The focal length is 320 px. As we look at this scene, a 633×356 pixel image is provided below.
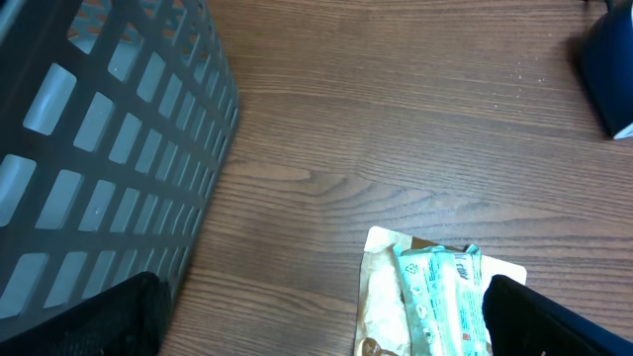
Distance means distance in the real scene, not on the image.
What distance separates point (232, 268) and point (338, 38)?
29.0 centimetres

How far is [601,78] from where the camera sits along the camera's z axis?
0.317m

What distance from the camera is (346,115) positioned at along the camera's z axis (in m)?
0.361

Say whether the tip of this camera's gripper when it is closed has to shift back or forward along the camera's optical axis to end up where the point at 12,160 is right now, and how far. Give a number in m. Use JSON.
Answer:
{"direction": "forward", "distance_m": 0.028}

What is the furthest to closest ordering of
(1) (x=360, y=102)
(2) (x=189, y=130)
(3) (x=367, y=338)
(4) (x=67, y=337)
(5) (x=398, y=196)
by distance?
(1) (x=360, y=102), (5) (x=398, y=196), (3) (x=367, y=338), (2) (x=189, y=130), (4) (x=67, y=337)

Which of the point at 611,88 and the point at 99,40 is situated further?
the point at 611,88

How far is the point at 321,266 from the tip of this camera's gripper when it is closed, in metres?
0.239

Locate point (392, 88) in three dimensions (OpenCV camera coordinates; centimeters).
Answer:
(8.4, -10.3, 36.4)

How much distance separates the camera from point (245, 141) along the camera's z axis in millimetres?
364

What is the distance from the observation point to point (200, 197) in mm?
311

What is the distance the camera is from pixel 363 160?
1.143 feet

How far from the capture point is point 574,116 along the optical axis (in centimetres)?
34.1

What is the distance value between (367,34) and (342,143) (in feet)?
0.461

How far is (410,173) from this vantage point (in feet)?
1.120

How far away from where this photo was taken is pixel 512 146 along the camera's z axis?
339 millimetres

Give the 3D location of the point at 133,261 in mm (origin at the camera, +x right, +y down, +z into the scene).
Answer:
(-130, 58, 224)

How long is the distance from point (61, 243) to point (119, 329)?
0.113m

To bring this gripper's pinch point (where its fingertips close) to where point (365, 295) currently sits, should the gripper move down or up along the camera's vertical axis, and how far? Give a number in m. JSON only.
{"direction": "down", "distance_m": 0.078}

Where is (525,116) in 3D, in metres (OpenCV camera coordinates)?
(0.225, -0.068, 0.345)

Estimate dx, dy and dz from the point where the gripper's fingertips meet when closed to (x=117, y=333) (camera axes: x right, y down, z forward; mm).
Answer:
(-47, 3, -19)

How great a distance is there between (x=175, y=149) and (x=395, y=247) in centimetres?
21.8

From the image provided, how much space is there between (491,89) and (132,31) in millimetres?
346

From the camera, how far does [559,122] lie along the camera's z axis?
0.341 m

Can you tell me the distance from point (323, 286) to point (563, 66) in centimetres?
35.6

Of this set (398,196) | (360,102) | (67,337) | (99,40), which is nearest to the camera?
(67,337)

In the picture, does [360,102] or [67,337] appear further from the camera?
[360,102]

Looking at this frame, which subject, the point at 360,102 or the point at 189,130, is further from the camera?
the point at 360,102
